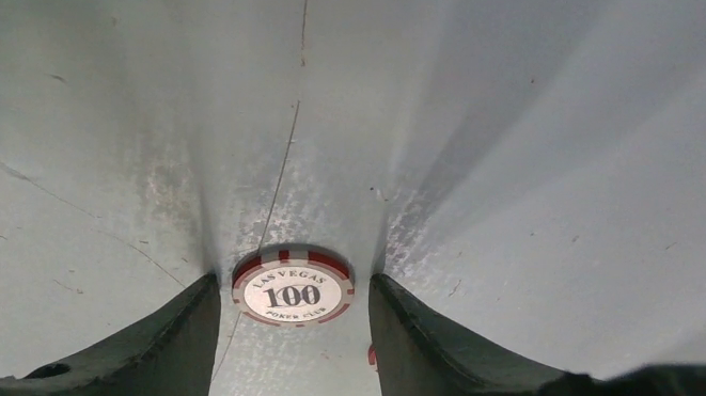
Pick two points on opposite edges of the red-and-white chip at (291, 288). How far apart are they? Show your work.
Physical span ≈ 3.8 cm
Opposite edges: (233, 288), (353, 288)
Span in the image = 353 - 233 = 120 px
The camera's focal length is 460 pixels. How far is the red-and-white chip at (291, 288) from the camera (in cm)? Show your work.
Distance from the camera = focal length × physical span / span in the image = 460 × 3.8 / 120 = 14.6 cm
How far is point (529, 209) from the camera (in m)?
0.126
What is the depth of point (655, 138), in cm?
10.8
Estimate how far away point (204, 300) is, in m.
0.125
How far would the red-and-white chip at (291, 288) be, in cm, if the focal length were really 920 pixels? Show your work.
Distance from the camera = focal length × physical span / span in the image = 920 × 3.8 / 120 = 29.1 cm
